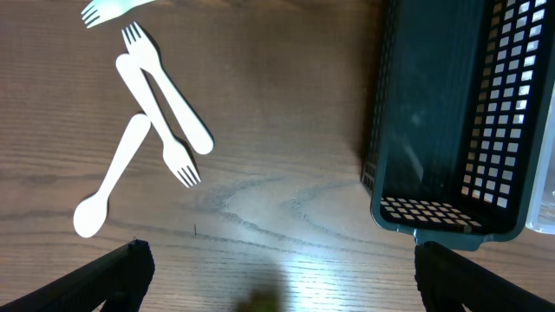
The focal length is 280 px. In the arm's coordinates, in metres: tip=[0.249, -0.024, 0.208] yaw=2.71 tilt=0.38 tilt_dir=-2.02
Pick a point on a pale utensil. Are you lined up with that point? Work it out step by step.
Pale utensil: pixel (141, 48)
Spot straight below the gripper: (277, 171)
Error right in the picture: about -0.148 m
Error up in the picture: about 0.131 m
Picture right, in the arm's axes = (cos(yaw), sin(yaw)) = (cos(2.71), sin(2.71)) = (-0.908, 0.418)
Picture up, in the arm's axes = (-sin(yaw), cos(yaw)) = (-0.418, -0.908)
Move = error right * picture right + error up * picture up = -0.148 * (-0.908, 0.418) + 0.131 * (-0.418, -0.908) = (0.080, -0.181) m
New position = tip + move = (0.249, -0.024) + (0.080, -0.181) = (0.329, -0.205) m
Length of the move = sqrt(0.080^2 + (-0.181)^2) = 0.198 m
Lined up (within 0.02 m)? 0.198 >= 0.02, so no
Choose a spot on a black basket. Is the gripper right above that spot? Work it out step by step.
Black basket: pixel (466, 74)
Spot straight below the gripper: (277, 171)
Error right in the picture: about 0.203 m
Error up in the picture: about 0.109 m
Picture right, in the arm's axes = (cos(yaw), sin(yaw)) = (cos(2.71), sin(2.71)) = (-0.908, 0.418)
Picture up, in the arm's axes = (-sin(yaw), cos(yaw)) = (-0.418, -0.908)
Move = error right * picture right + error up * picture up = 0.203 * (-0.908, 0.418) + 0.109 * (-0.418, -0.908) = (-0.230, -0.014) m
New position = tip + move = (0.249, -0.024) + (-0.230, -0.014) = (0.019, -0.038) m
Length of the move = sqrt((-0.230)^2 + (-0.014)^2) = 0.230 m
Lined up (within 0.02 m)? 0.230 >= 0.02, so no
